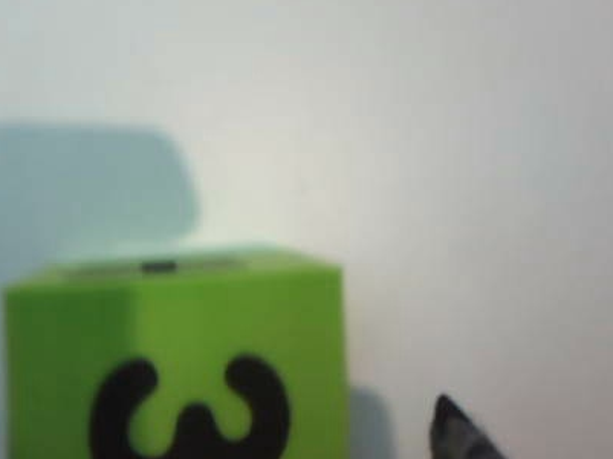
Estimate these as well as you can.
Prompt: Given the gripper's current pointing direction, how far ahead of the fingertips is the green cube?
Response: 9 millimeters

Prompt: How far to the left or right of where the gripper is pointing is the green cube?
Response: 3 millimeters left

